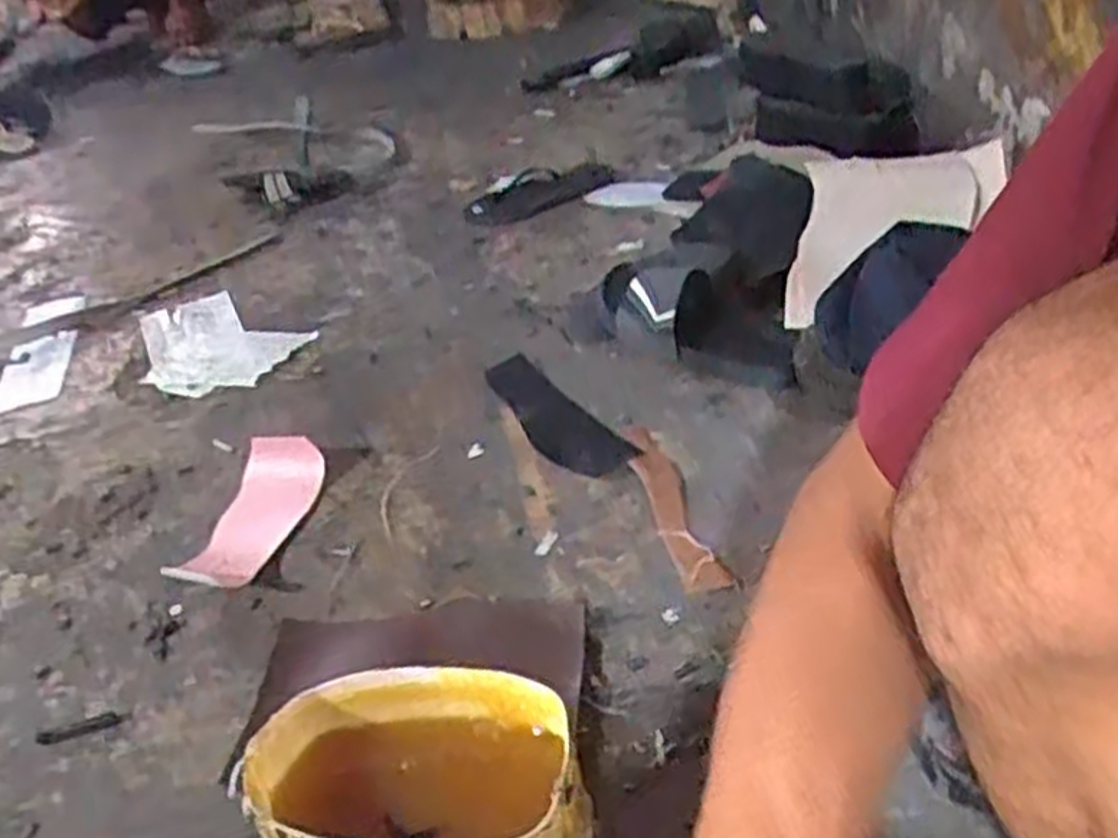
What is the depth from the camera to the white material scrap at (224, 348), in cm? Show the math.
Opposite edges: (149, 366), (318, 331)
Real size across the line of sight: about 23.2 cm
Size in pixels = sqrt((318 - 149)^2 + (366 - 331)^2) = 173 px
Focal length: about 990 px
Depth = focal length * real size / size in pixels = 990 * 23.2 / 173 = 132.8 cm
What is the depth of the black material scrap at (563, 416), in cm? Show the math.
Opposite edges: (488, 369), (615, 472)
Real size across the line of sight: about 17.9 cm
Size in pixels = sqrt((615 - 488)^2 + (472 - 369)^2) = 164 px
Depth = focal length * real size / size in pixels = 990 * 17.9 / 164 = 108.1 cm
